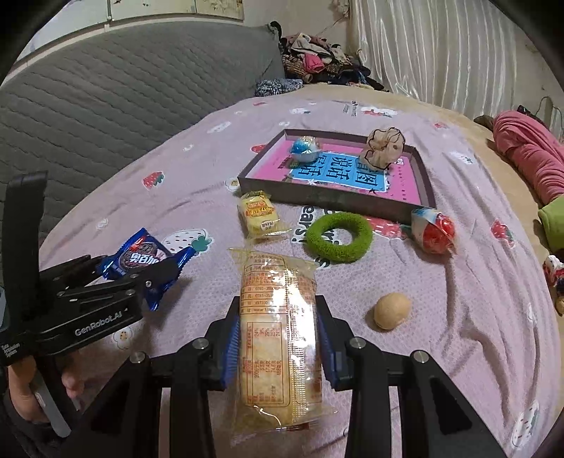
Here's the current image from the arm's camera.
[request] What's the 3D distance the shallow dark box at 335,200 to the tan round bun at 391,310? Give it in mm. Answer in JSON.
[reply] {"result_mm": 180}
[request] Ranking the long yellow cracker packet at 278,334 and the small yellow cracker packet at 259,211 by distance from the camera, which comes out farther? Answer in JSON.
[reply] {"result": "small yellow cracker packet"}
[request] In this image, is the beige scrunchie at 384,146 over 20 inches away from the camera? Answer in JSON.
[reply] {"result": false}
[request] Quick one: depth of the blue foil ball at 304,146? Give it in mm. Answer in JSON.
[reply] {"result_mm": 358}
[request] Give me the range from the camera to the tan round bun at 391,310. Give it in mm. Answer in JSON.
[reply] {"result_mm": 157}
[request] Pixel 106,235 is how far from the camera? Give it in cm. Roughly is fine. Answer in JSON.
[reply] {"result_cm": 30}
